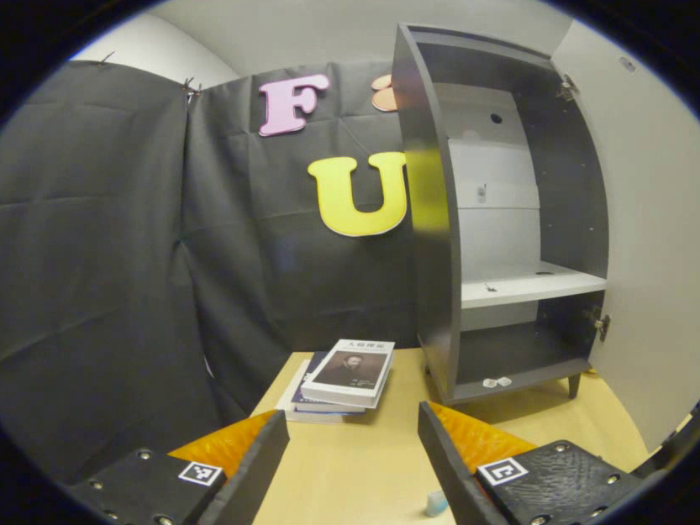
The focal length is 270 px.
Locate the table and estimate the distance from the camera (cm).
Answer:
(353, 480), 34.7 cm

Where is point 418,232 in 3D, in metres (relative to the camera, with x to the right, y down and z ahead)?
(0.168, -0.085, 0.639)

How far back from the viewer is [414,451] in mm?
416

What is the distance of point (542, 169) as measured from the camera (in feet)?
1.887

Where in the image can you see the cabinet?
[429,228]

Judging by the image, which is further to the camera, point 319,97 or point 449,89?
point 319,97

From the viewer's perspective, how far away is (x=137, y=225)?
2.173ft

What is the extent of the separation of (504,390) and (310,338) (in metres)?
0.718

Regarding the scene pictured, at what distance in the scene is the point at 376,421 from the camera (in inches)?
21.17

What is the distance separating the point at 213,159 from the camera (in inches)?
33.61

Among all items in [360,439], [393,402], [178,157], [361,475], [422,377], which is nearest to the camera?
[361,475]

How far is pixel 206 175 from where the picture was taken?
84.4 centimetres

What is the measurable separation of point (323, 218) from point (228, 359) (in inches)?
29.15

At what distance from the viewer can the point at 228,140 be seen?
2.847 ft

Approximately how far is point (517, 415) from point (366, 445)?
37.0 centimetres

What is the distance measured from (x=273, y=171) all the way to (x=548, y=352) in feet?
3.469

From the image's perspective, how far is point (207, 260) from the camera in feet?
2.882

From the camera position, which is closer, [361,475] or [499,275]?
[361,475]

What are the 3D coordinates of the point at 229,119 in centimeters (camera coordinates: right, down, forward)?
(-47.4, -65.6, 85.1)
